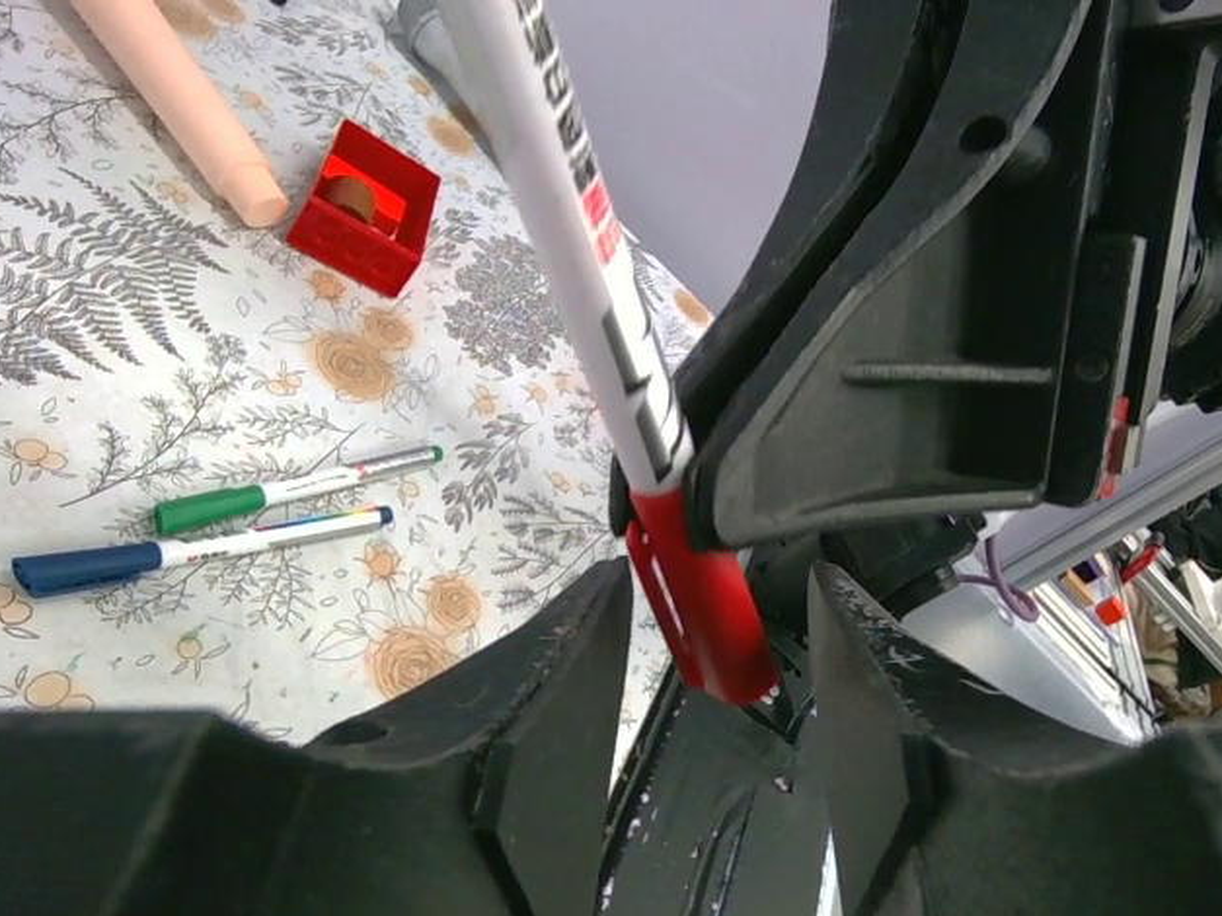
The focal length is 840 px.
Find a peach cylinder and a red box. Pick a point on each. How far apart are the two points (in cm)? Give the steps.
Peach cylinder: pixel (141, 39), depth ~ 42.2 cm
Red box: pixel (375, 252), depth ~ 46.2 cm
Difference across the image ~ 14.3 cm
Depth difference = 46.2 - 42.2 = 4.0 cm
Distance = sqrt(difference across the image**2 + depth difference**2) = sqrt(14.3**2 + 4.0**2) = 14.8 cm
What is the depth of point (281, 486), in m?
0.356
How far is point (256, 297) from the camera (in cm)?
41.9
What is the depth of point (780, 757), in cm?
48.7
